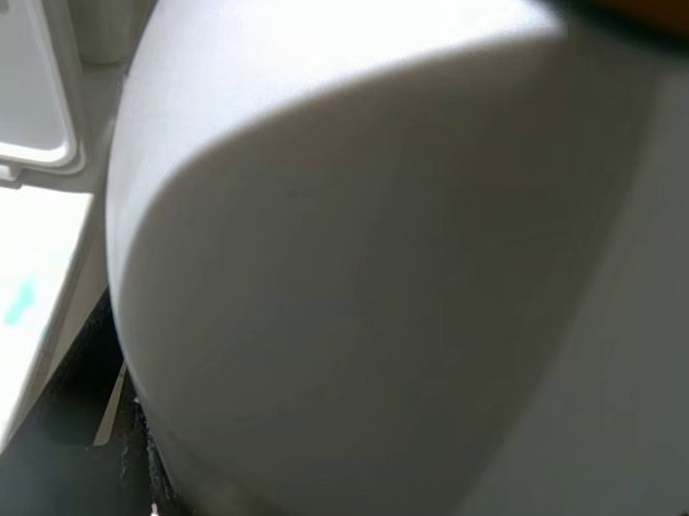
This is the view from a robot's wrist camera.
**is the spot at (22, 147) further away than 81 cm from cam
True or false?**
False.

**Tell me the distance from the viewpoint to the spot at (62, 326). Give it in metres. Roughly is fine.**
~0.39 m.

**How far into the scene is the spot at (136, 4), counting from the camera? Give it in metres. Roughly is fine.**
~0.35 m.

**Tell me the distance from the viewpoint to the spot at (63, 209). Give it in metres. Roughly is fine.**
~0.40 m.

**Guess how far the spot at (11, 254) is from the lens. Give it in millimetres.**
~380 mm.

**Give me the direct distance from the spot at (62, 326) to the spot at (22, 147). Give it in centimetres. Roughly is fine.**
~11 cm.

